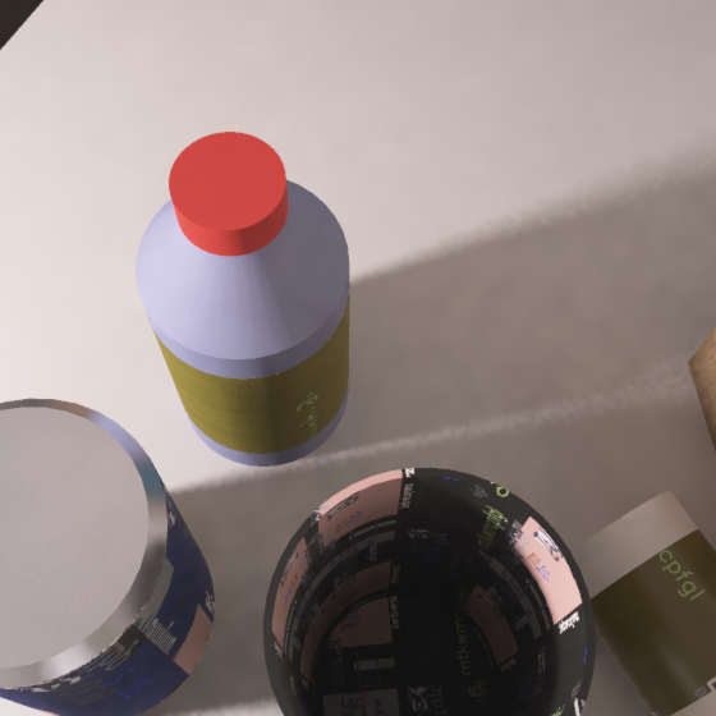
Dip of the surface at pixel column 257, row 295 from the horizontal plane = 56 deg
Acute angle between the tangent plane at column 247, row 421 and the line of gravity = 0 deg
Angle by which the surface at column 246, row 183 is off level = 0 deg
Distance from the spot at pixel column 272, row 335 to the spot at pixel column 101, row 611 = 9 cm
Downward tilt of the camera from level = 66 deg
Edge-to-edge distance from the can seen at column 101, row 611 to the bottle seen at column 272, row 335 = 3 cm
